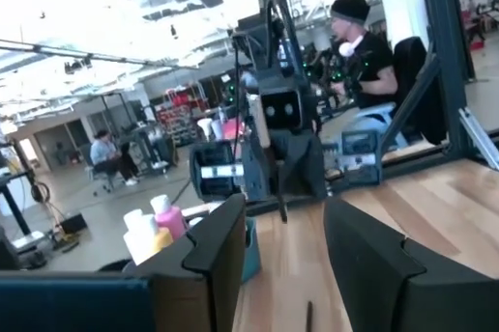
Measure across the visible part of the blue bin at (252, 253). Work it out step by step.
Real span ≈ 8.7 cm
Edges: (250, 278), (254, 223)
Apparent span = √((254 - 250)² + (278 - 223)²) = 55 px
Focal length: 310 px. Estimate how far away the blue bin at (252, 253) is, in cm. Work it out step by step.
Depth = focal length · real span / apparent span = 310 · 8.7 / 55 = 49.0 cm
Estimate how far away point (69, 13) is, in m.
4.214
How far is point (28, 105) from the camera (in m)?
4.711
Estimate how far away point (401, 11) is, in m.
3.614
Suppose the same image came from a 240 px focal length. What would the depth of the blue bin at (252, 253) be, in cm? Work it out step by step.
Depth = focal length · real span / apparent span = 240 · 8.7 / 55 = 38.0 cm
